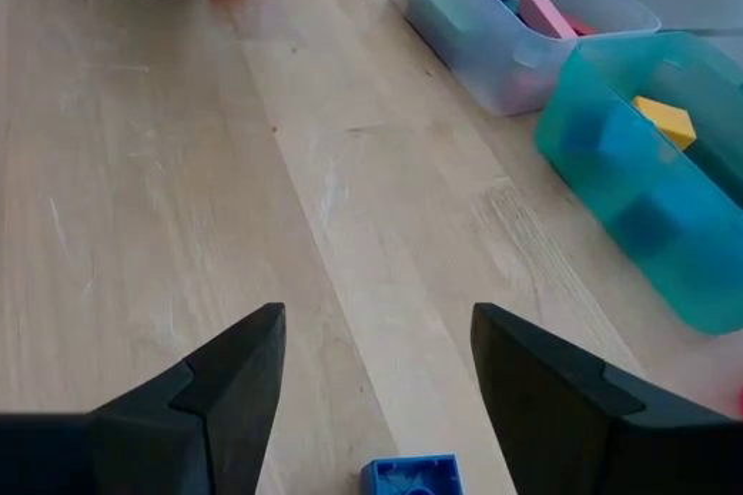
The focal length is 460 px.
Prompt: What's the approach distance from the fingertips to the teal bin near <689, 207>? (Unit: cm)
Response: about 13.2 centimeters

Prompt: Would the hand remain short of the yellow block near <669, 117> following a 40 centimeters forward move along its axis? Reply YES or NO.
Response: NO

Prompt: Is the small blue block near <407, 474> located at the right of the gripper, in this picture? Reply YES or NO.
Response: YES

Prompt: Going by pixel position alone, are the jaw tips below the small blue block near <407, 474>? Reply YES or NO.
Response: NO

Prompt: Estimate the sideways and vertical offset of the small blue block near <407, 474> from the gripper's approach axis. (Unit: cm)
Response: right 1.6 centimeters, then down 8.4 centimeters

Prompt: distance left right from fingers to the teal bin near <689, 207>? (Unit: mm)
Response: right 172 millimeters

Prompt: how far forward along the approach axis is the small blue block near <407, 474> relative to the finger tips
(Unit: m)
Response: about 0.032 meters

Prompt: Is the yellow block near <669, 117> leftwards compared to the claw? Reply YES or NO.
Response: NO

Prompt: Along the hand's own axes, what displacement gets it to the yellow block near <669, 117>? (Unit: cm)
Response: right 21.9 centimeters, then up 2.4 centimeters, then forward 23.1 centimeters

